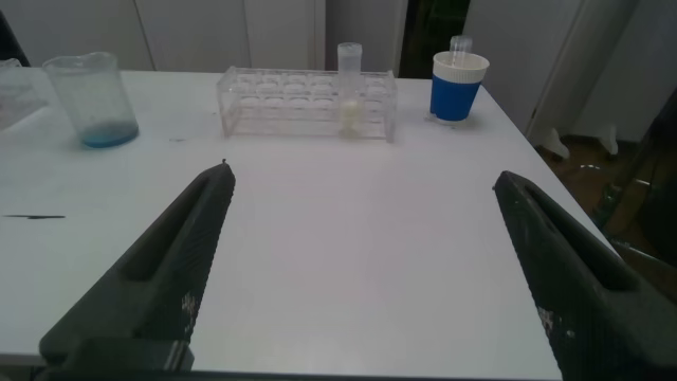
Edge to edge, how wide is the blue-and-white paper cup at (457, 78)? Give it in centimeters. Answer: 6.2 centimeters
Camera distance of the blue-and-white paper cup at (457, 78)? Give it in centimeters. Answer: 47.8 centimeters
